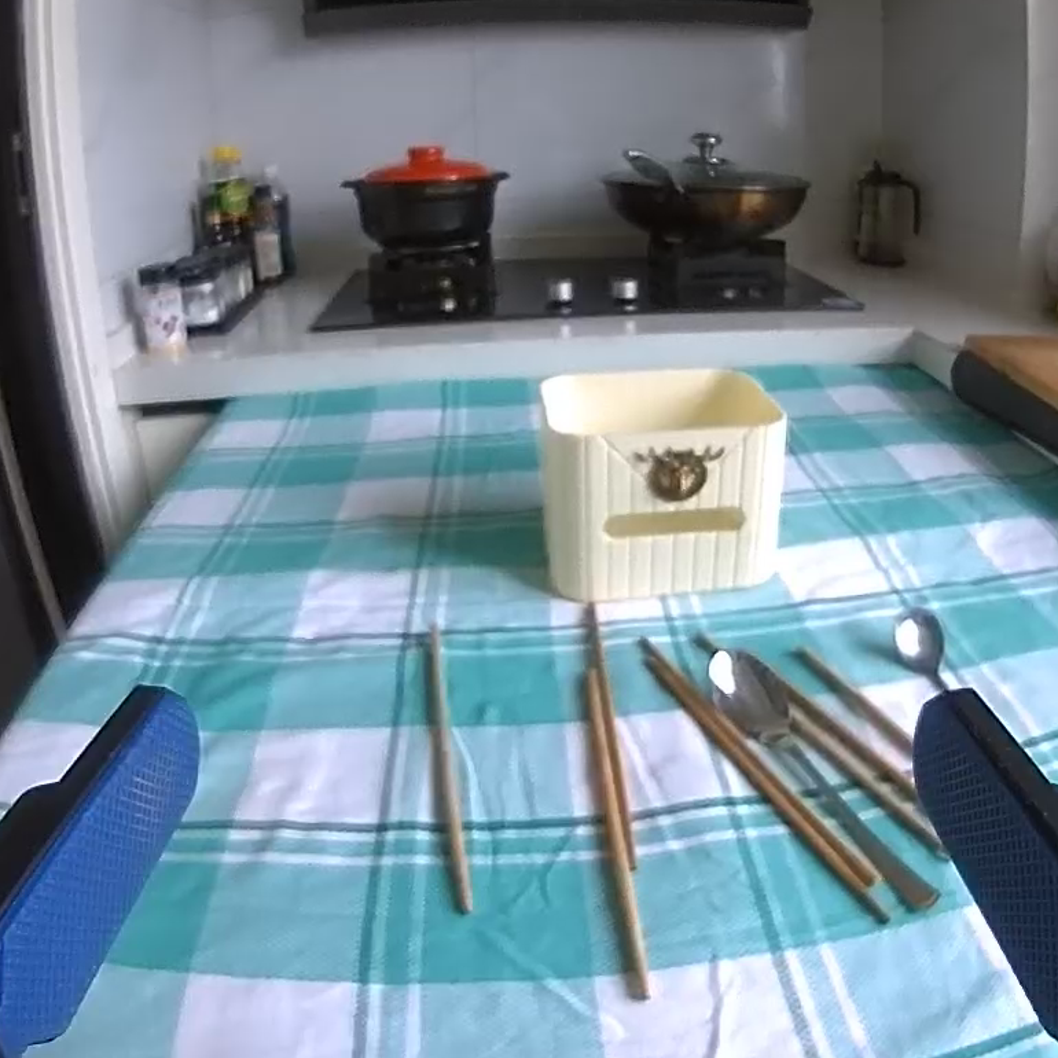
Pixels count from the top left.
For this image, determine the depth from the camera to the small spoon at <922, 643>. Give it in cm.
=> approximately 50.0 centimeters
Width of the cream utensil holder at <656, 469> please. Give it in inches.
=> approximately 6.4 inches
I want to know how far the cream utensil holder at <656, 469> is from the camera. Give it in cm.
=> approximately 54.8 centimeters
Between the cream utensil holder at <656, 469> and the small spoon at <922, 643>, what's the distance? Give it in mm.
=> approximately 209 millimeters
